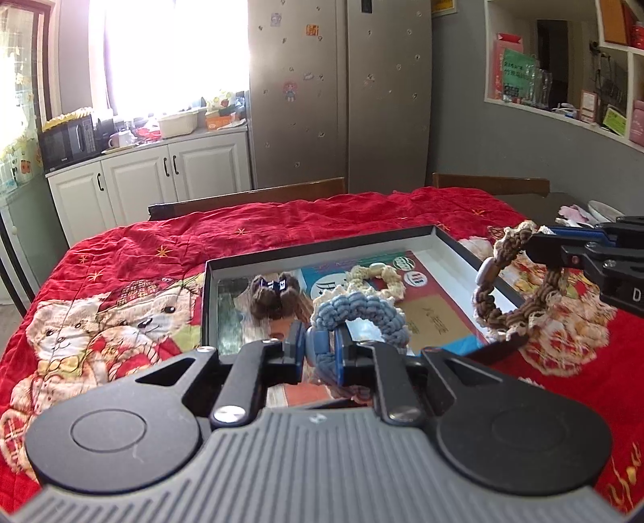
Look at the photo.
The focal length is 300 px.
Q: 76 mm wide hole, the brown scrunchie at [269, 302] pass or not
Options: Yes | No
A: Yes
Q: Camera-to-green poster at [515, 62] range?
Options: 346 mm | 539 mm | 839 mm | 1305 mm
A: 839 mm
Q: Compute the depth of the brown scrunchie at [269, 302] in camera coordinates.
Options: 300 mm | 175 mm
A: 300 mm
